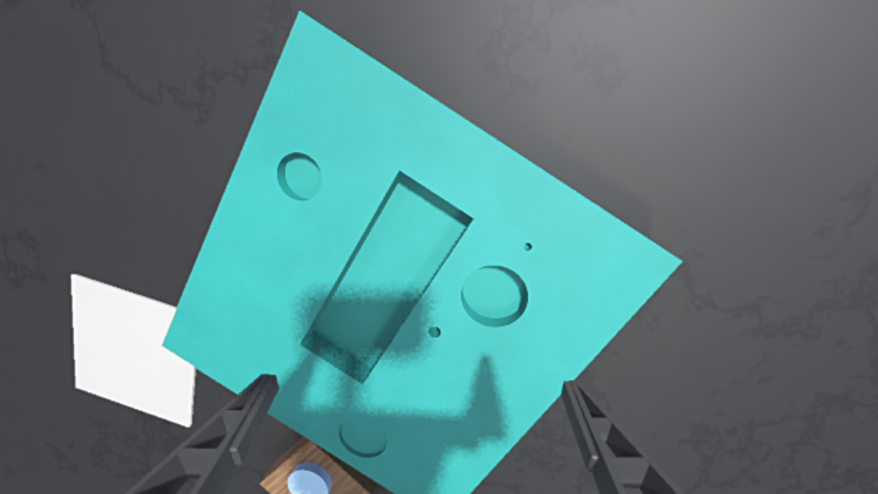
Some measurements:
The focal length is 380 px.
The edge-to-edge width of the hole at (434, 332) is 0.007 metres.
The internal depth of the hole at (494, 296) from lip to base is 0.011 metres.
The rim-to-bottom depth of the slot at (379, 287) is 0.017 metres.
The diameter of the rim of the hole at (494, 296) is 0.035 metres.
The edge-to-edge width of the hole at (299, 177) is 0.025 metres.
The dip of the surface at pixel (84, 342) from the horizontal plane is 0°.
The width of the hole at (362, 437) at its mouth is 0.031 metres.
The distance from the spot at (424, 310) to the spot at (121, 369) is 0.272 metres.
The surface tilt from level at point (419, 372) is 0°.
